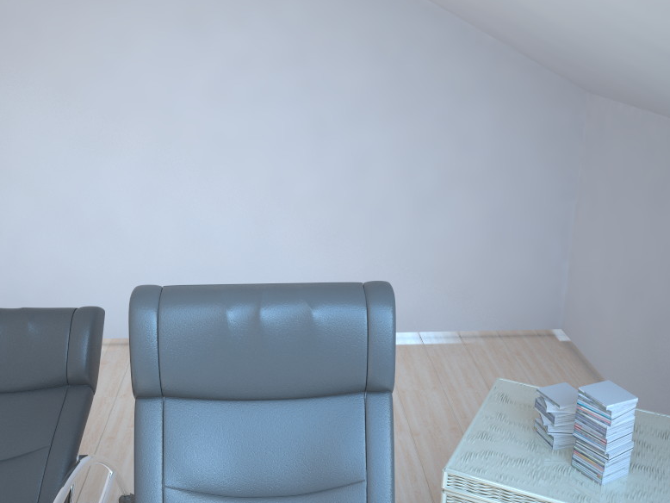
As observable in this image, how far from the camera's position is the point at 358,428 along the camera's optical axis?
209 cm

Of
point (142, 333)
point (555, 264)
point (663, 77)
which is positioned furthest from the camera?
point (555, 264)

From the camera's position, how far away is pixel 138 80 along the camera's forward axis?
4.13 m

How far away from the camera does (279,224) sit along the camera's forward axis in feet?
14.6

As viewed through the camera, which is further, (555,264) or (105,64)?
(555,264)

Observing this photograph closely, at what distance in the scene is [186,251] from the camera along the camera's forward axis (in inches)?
176

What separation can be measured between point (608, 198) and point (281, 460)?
108 inches

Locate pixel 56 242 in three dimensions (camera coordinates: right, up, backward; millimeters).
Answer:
(-1618, 52, -4383)

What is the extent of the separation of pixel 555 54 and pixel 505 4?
2.46 ft

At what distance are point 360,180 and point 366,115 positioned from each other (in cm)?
37

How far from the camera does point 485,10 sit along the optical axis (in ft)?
10.8

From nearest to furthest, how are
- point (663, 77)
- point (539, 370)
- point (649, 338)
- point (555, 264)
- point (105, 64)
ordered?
point (663, 77) → point (649, 338) → point (105, 64) → point (539, 370) → point (555, 264)

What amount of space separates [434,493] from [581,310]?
1.72 metres

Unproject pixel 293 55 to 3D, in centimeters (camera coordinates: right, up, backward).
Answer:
(-23, 107, -416)

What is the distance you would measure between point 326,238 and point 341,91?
0.86m

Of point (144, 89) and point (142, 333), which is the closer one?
point (142, 333)

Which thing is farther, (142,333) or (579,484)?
(579,484)

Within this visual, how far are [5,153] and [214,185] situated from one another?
1.17 meters

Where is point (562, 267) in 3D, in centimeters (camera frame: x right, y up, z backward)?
(138, -10, -469)

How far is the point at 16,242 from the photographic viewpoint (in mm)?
4365

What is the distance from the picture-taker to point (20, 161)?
4.22 metres

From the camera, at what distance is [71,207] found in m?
4.32

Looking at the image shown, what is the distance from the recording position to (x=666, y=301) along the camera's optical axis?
11.6 ft
